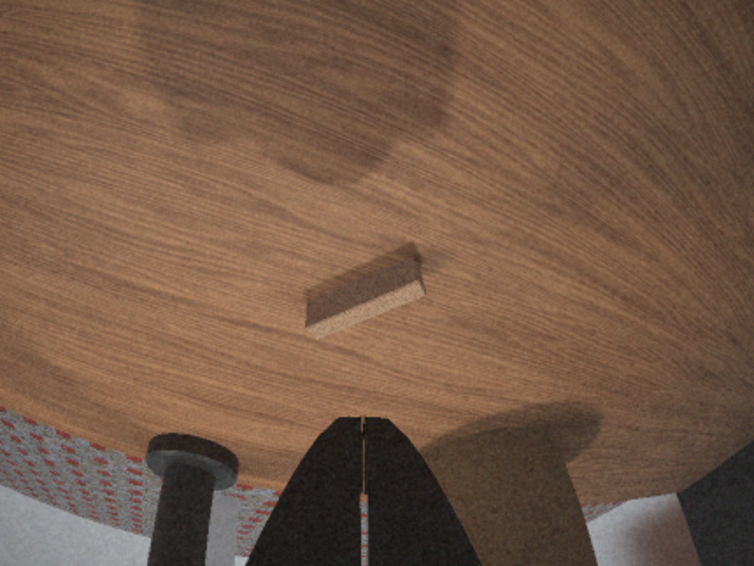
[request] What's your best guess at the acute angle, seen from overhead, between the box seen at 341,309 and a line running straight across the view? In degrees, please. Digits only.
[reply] 26
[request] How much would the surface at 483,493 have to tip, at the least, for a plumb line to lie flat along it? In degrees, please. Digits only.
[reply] 2
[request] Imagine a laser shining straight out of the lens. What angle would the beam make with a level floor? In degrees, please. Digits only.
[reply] 50
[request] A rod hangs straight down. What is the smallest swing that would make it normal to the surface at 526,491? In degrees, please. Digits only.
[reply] 88
